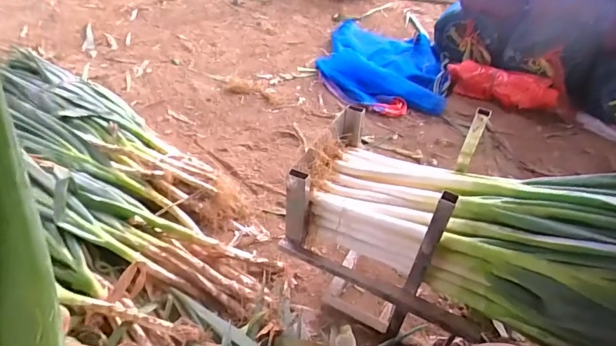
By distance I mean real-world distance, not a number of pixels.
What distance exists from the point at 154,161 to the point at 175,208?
0.14m

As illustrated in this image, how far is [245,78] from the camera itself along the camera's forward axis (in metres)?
1.51

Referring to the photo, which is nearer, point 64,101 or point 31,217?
point 31,217

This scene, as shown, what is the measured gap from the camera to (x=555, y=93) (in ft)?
4.18

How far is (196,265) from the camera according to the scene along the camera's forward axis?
2.752 ft

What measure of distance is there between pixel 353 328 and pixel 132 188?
1.995 feet

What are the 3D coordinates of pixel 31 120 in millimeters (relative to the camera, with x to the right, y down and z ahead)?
(-688, -130, 1016)

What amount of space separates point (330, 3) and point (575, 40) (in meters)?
1.12

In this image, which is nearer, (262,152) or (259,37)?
(262,152)

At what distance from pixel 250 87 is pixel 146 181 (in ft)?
1.96

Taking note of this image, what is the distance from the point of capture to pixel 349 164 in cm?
81.7

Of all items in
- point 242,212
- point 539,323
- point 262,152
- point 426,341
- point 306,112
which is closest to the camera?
point 539,323

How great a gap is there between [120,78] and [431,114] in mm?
1107

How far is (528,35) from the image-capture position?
4.694 ft

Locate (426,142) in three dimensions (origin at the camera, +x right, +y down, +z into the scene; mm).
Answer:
(368, -95, 1270)

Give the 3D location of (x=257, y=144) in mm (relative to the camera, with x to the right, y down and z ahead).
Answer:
(-156, -87, 1254)

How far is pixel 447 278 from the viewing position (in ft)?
2.24

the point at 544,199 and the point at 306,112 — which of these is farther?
the point at 306,112

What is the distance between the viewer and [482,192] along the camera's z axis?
69.2cm

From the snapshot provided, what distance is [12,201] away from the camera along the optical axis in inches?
6.89

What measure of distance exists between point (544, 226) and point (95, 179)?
92.0 centimetres

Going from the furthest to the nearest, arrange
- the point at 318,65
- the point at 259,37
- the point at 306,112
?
the point at 259,37
the point at 318,65
the point at 306,112

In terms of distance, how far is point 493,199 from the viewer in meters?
0.67
